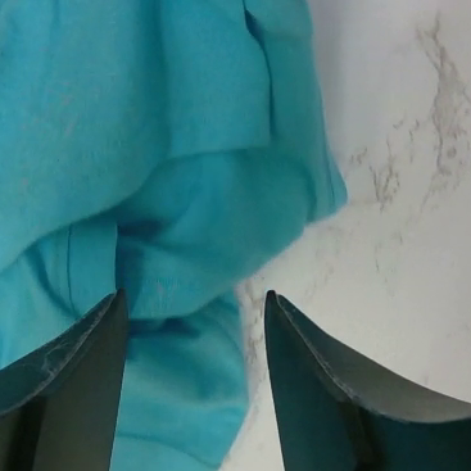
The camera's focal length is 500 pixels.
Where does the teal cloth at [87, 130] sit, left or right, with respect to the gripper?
left
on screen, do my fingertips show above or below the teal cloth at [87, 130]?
below
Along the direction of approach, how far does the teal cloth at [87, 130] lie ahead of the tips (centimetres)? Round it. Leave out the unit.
6
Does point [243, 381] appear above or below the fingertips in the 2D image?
below
